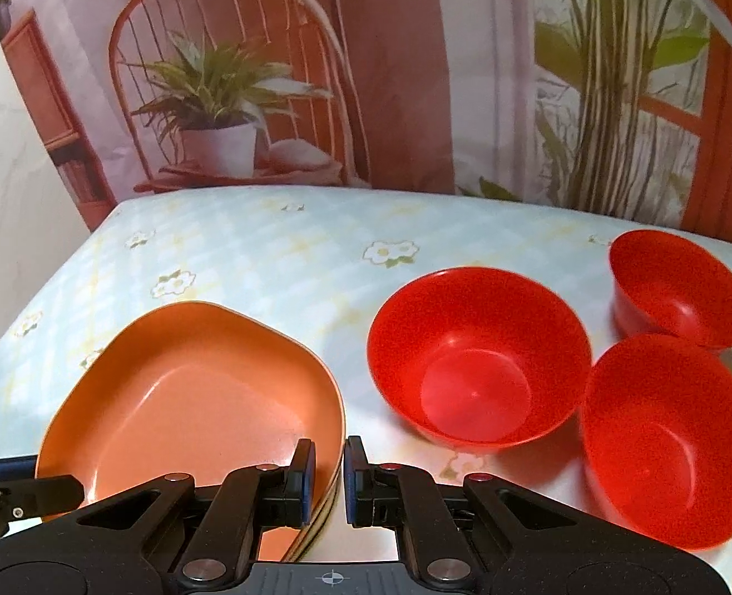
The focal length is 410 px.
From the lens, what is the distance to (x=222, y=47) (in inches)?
17.78

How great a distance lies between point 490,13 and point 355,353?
1.182 feet

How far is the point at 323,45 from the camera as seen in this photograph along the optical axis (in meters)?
0.42

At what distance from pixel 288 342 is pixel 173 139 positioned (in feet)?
1.89

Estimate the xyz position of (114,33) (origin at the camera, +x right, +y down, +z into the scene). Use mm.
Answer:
(-366, -426, 460)

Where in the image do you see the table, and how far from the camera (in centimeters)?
[265, 251], 38.3 centimeters

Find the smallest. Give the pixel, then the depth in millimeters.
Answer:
[681,290], 256 millimeters

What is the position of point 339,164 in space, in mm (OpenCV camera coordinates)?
(-33, -179, 540)

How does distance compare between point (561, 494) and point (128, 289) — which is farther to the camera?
point (128, 289)

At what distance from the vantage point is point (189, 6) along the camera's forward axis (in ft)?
1.35

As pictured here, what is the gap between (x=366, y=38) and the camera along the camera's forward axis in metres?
0.40

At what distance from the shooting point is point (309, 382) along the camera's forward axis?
0.521 ft

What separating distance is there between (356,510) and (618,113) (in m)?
0.45

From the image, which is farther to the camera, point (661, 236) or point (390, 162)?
point (390, 162)

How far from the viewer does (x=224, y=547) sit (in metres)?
0.06

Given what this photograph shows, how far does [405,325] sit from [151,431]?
0.488ft

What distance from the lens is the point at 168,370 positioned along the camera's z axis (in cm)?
18.1

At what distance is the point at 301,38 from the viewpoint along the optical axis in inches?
16.54

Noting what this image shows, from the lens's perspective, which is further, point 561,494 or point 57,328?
point 57,328

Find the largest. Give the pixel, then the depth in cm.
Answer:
[475, 357], 25.4 cm
